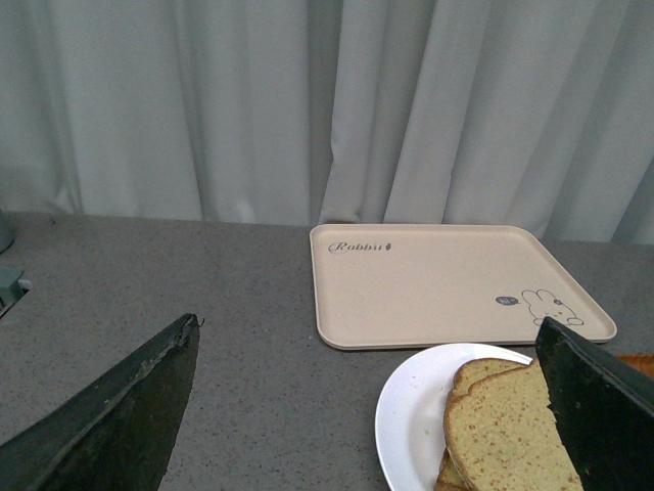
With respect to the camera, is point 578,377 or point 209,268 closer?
point 578,377

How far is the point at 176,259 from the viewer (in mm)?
591

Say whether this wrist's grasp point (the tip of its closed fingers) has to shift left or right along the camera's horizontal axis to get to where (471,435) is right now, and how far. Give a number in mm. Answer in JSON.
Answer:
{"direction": "right", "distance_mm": 107}

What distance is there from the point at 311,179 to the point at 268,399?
14.30 inches

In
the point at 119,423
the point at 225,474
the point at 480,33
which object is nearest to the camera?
the point at 119,423

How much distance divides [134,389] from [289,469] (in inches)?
12.57

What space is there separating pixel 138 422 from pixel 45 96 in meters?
0.69

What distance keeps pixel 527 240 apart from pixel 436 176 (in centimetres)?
21.0

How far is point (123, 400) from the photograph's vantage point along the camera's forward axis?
68 mm

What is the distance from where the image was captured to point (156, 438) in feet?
0.26

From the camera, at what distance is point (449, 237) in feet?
2.27

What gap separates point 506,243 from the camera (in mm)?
692

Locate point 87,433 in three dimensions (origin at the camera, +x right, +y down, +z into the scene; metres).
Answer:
(-0.037, 0.028, 0.062)

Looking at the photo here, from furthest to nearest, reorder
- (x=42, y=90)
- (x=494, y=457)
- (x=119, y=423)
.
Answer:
(x=42, y=90)
(x=494, y=457)
(x=119, y=423)

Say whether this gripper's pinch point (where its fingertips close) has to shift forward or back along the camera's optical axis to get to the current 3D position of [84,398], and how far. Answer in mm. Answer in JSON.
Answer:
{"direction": "back", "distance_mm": 33}

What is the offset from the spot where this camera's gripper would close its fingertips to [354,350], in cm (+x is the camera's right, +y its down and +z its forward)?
(2.2, 9.1, 36.5)

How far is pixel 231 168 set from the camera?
2.088ft

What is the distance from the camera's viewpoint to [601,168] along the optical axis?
655 mm

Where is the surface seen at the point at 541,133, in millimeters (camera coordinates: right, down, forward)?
(322, -177, 609)

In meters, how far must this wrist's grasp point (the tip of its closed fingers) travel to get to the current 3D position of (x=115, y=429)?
0.06

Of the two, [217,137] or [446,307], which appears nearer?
[446,307]

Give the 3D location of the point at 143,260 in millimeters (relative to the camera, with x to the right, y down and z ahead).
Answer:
(-263, 13, 583)

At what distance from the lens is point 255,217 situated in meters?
0.69

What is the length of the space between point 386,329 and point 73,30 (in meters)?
0.55

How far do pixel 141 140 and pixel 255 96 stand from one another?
0.19m

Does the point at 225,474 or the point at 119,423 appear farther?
the point at 225,474

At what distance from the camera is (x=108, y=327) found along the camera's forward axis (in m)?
0.47
